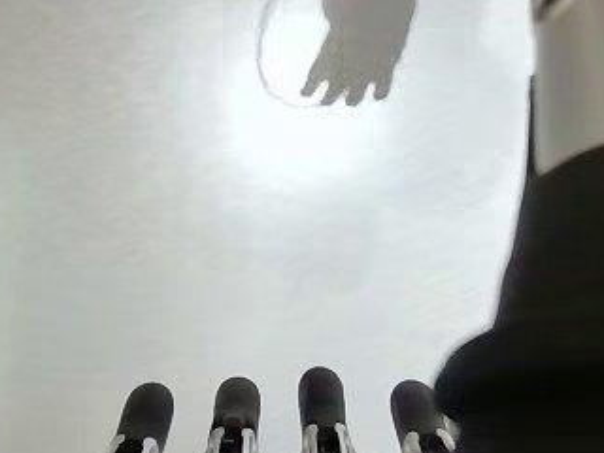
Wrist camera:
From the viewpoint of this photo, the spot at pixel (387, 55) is 55.0 cm away.
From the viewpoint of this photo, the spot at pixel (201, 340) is 67.2 cm away.
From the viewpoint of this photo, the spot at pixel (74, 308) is 66.5 cm away.
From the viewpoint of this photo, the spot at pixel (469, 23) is 53.3 cm away.
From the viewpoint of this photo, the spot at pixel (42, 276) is 65.1 cm away.
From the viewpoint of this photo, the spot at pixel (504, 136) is 56.8 cm away.
